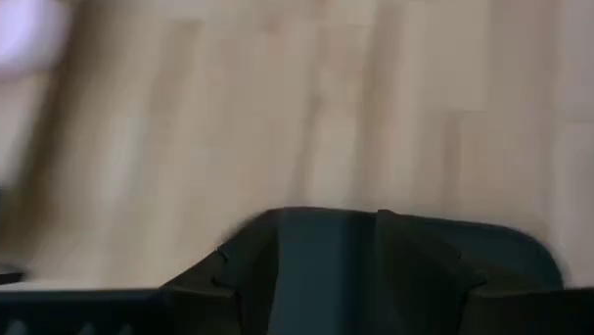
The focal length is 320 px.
(1) From where this photo was taken, how far away is pixel (192, 59)?
Solution: ~34.1cm
(2) Can you tell me which is farther away, pixel (412, 96) or pixel (440, 315)?
Solution: Pixel (412, 96)
(3) which is deeper pixel (566, 221) or pixel (218, 70)
Solution: Pixel (218, 70)
(4) Pixel (192, 59) from pixel (218, 70), distance?
Solution: ~3.8cm
(5) Between pixel (412, 96) and pixel (549, 92), how far is it?
Solution: ~9.7cm
(6) What's the depth of pixel (373, 18) in this frame?
Solution: ~28.9cm
(7) What's the distance from my viewpoint to pixel (549, 92)?
Solution: ~23.0cm
